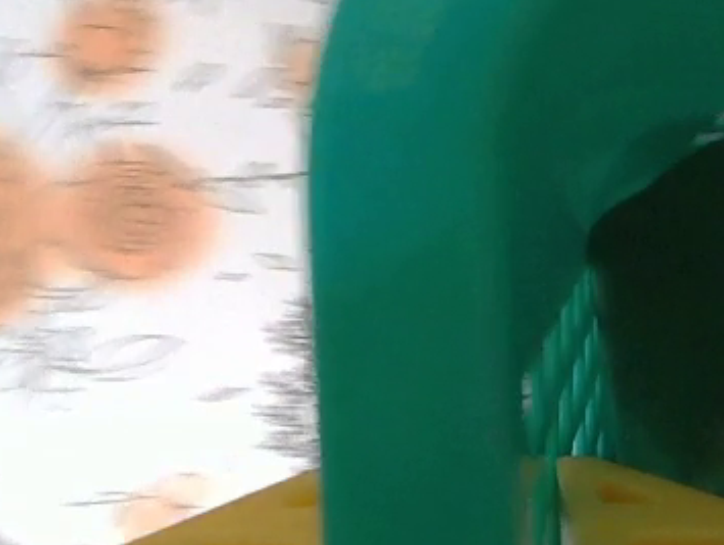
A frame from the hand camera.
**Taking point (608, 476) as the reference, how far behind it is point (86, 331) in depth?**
~10.3 cm.

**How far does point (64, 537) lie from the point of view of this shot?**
~19.5 cm.

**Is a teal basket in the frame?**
Yes.

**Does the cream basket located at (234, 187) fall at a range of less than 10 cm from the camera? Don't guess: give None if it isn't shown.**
None

